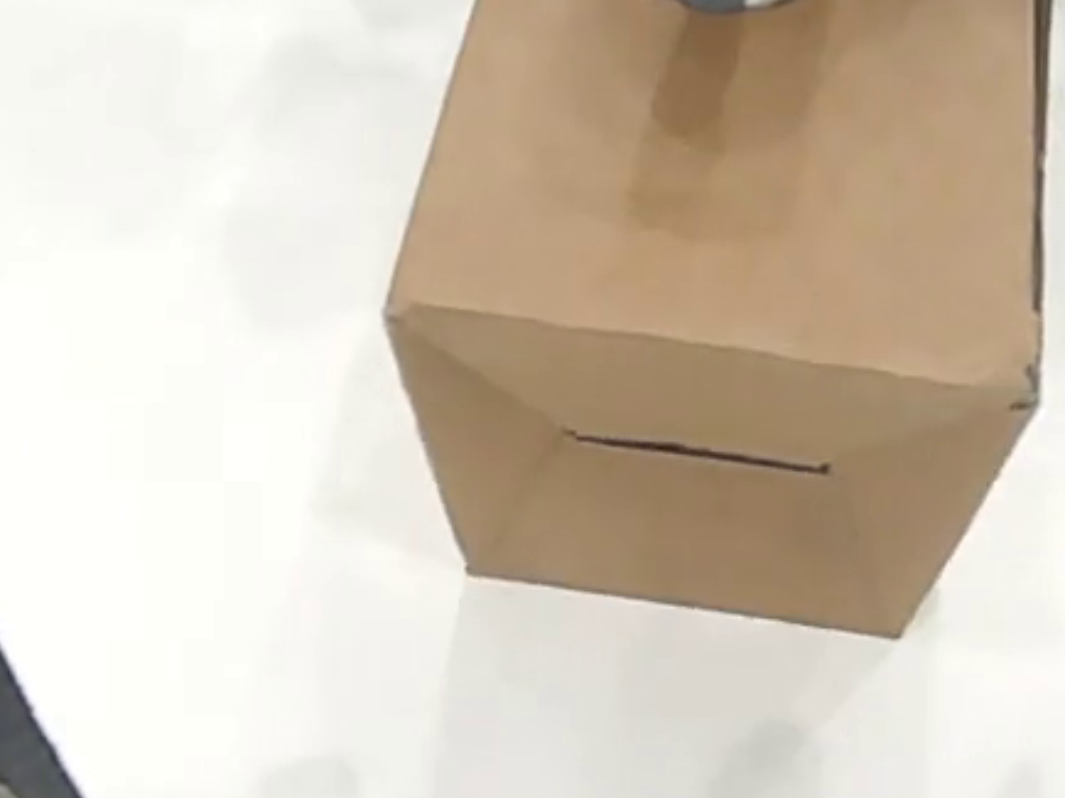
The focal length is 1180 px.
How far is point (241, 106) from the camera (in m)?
0.26
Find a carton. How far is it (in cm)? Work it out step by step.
Pixel: (737, 259)
Endpoints: (408, 223), (1040, 264)
Apparent size = √((1040 − 408)² + (264 − 223)²) = 633 px
Real size ≈ 8.2 cm
Distance from the camera = focal length × real size ÷ apparent size = 1180 × 8.2 ÷ 633 = 15.3 cm
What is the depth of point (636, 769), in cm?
20.1
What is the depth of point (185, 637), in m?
0.21
